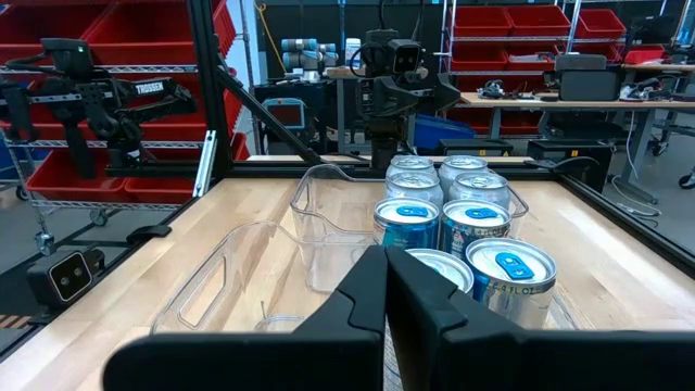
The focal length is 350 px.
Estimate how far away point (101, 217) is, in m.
2.66
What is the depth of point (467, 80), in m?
3.59
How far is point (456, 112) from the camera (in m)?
3.49
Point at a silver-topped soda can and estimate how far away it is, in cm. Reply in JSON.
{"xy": [481, 186], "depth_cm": 36.4}
